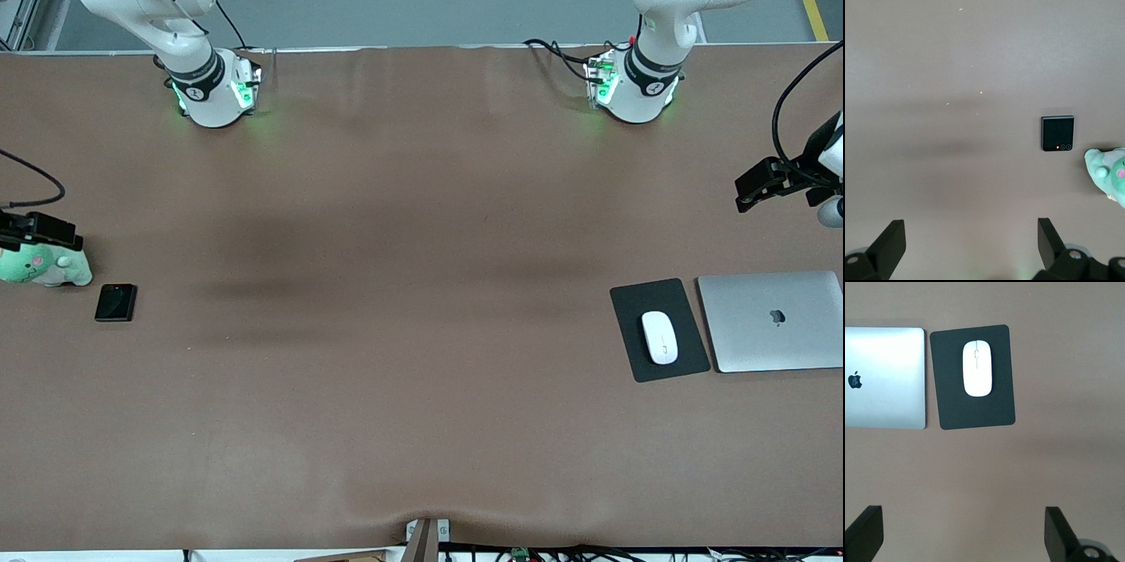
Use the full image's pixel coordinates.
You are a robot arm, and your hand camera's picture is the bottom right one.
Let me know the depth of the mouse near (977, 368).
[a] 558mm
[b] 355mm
[a] 558mm

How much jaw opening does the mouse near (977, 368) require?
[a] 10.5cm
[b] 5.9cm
[b] 5.9cm

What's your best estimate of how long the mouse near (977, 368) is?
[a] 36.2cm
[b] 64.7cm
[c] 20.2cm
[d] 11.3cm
[d] 11.3cm

